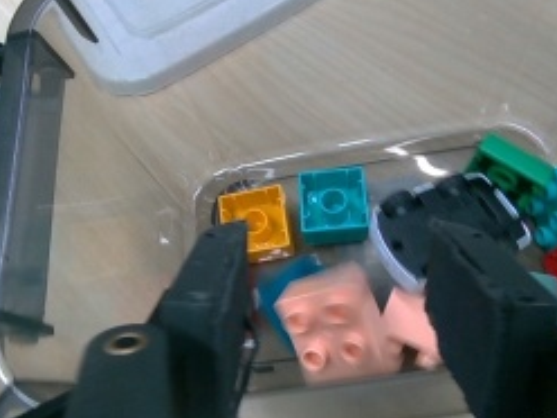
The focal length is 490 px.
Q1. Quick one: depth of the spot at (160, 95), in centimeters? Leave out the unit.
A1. 31.4

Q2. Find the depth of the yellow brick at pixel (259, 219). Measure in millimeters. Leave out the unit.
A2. 243

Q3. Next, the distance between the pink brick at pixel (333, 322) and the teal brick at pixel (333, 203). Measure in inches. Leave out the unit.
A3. 2.6

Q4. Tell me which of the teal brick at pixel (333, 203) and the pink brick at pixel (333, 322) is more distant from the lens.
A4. teal brick

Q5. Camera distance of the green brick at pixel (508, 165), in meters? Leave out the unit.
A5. 0.207

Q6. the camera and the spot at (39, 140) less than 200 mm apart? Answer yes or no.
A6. Yes

